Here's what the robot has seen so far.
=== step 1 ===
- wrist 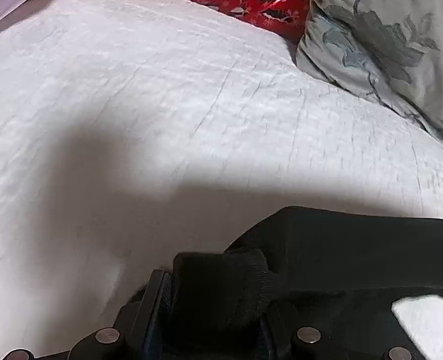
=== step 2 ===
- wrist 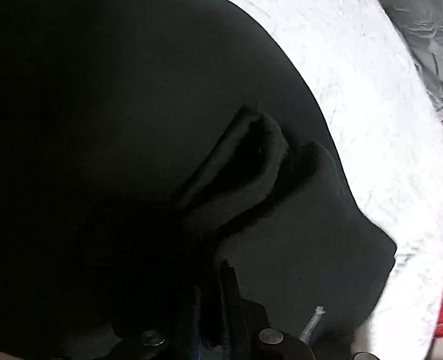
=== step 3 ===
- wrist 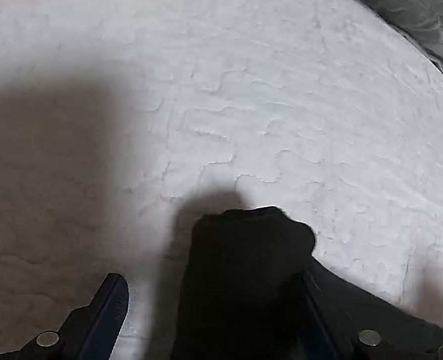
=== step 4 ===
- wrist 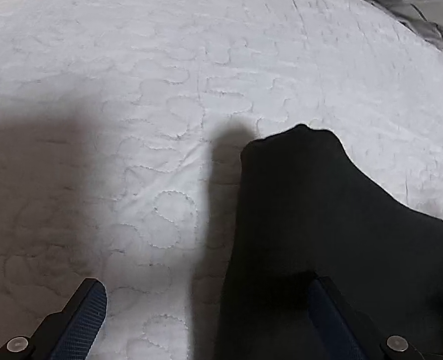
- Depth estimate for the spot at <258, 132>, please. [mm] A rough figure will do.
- ~211 mm
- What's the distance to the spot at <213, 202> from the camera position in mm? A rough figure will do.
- ~180 mm
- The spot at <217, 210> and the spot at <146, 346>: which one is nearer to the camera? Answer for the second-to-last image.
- the spot at <146, 346>
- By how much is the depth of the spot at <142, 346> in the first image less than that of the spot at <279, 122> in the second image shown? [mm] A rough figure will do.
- 116 mm
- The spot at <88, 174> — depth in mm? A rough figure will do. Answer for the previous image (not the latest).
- ~136 mm
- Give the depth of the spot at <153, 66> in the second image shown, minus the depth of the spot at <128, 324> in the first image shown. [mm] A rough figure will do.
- 59 mm
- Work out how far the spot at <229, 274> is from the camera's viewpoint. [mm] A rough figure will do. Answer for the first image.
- ~99 mm
